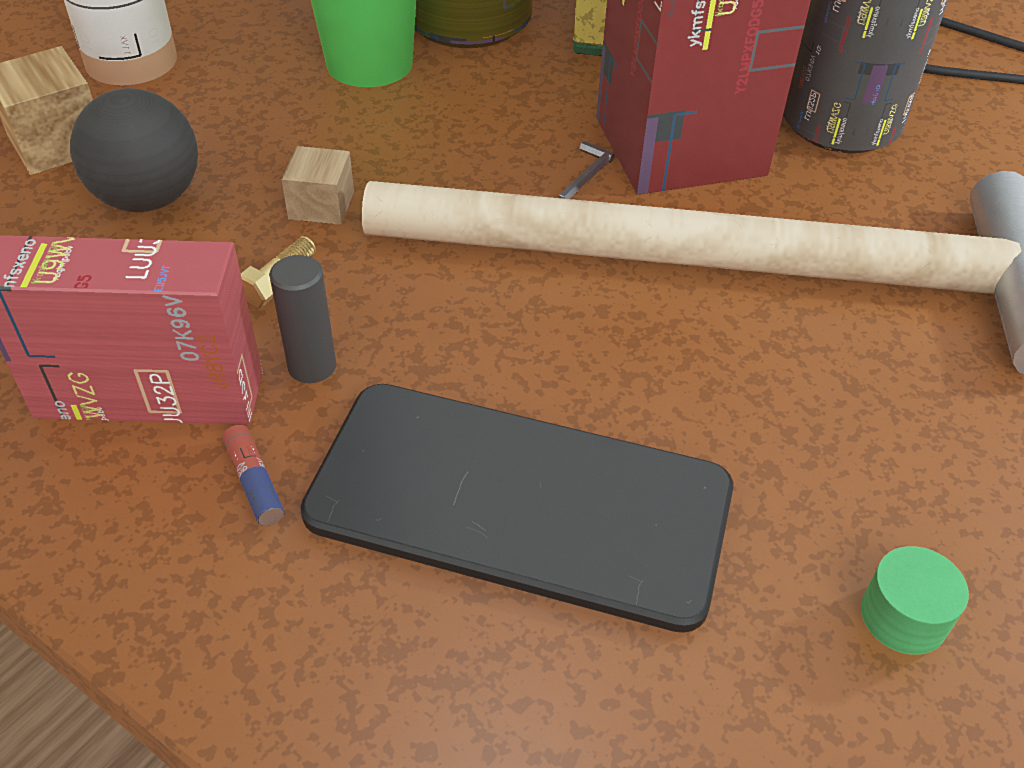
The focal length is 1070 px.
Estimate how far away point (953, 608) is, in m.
0.35
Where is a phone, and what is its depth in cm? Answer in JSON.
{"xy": [525, 505], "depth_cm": 39.4}
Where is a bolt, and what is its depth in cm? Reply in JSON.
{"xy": [260, 278], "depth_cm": 46.3}
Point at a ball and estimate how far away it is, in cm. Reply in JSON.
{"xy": [133, 150], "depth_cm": 47.5}
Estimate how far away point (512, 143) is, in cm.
55.9
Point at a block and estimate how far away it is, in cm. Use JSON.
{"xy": [318, 185], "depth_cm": 49.5}
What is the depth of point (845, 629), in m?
0.37
